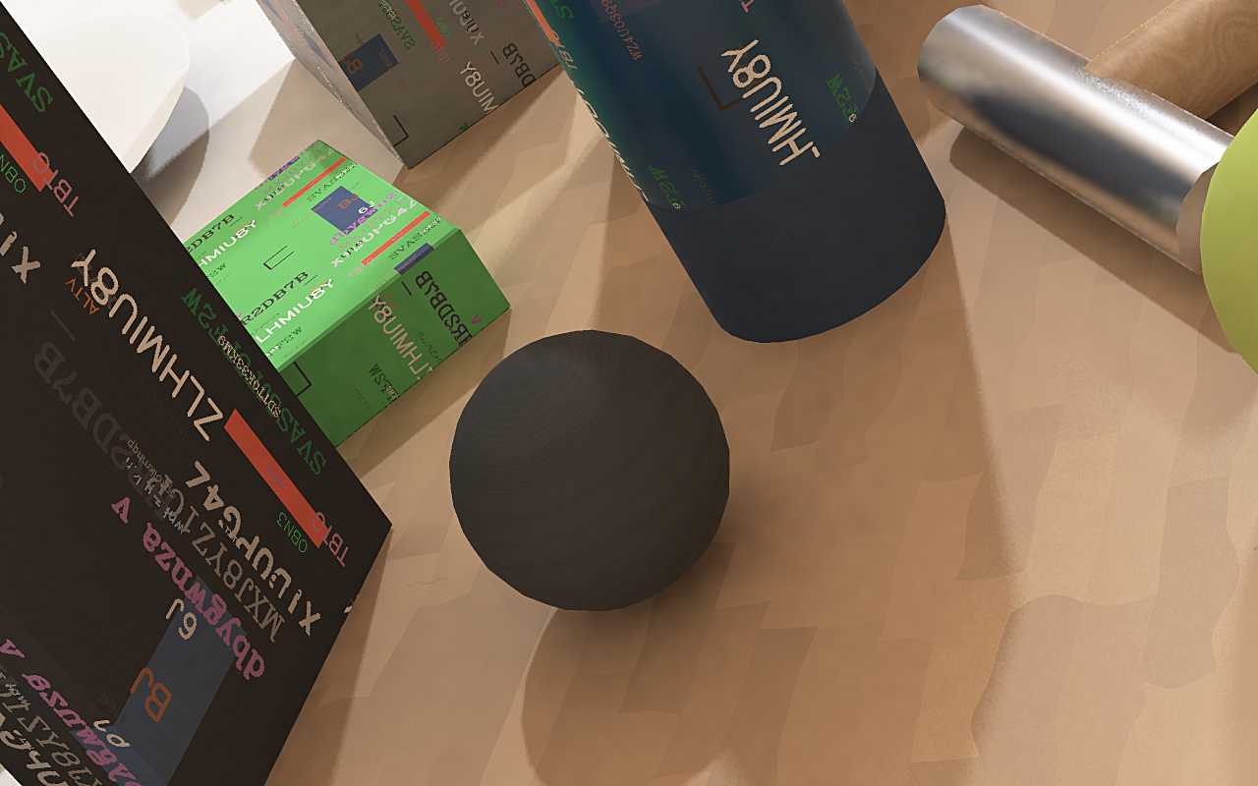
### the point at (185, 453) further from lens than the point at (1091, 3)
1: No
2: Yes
1

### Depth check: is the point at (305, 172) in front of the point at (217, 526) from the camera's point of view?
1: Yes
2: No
2

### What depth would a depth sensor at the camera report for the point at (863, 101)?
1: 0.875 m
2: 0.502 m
2

